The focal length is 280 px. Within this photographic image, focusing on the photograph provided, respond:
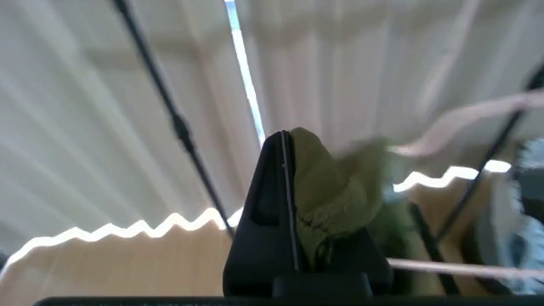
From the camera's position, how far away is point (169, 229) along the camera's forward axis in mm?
1367

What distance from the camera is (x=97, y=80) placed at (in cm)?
78.9

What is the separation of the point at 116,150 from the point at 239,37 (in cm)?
64.3

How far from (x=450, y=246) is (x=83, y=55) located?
142.7 centimetres

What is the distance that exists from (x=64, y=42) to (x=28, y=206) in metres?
0.885

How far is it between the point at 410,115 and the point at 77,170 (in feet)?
4.064

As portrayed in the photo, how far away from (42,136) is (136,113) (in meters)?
0.354

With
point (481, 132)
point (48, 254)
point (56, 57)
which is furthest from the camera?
point (48, 254)

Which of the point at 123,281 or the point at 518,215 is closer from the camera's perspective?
the point at 518,215

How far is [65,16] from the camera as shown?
65.9cm

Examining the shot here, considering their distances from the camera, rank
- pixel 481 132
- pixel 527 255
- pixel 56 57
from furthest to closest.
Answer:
pixel 481 132, pixel 56 57, pixel 527 255

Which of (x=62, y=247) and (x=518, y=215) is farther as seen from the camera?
(x=62, y=247)

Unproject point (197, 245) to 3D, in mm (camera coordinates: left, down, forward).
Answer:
(330, 439, 1289)

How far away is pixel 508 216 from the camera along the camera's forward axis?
2.508 ft

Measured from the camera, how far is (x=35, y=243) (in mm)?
1413

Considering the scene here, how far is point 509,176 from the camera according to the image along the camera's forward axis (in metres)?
0.792

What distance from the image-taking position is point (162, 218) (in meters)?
1.361

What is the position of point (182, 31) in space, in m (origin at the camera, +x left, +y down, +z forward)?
(0.222, -0.307, 0.716)

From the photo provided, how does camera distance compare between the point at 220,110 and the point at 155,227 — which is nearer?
the point at 220,110

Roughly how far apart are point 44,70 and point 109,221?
0.799 meters

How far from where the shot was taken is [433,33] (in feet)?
2.510

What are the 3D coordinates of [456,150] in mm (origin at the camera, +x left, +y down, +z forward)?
(-764, -1, 1131)

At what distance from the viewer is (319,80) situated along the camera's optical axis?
819mm
